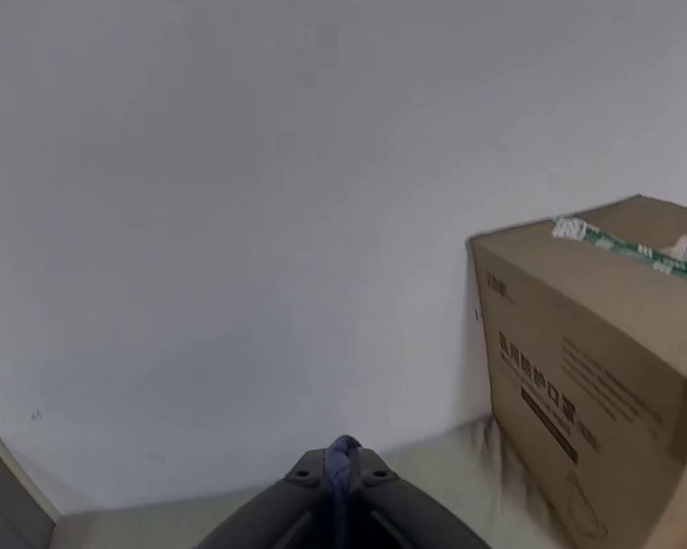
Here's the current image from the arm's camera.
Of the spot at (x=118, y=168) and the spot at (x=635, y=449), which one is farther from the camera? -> spot at (x=118, y=168)
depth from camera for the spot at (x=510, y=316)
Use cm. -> 68.5
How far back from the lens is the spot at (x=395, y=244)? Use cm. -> 77.8
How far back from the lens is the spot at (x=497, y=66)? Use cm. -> 67.3
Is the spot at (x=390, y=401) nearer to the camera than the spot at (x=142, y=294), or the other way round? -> spot at (x=142, y=294)
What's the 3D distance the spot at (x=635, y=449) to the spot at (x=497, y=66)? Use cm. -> 73.3
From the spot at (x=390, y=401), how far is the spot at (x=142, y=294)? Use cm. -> 64.0
